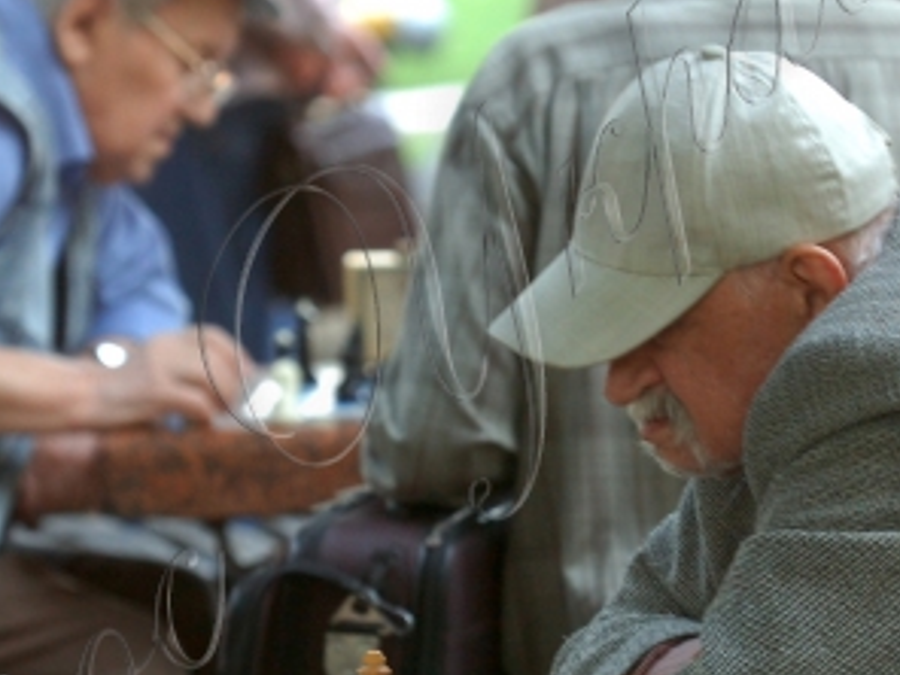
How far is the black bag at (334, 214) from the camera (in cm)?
1014.1
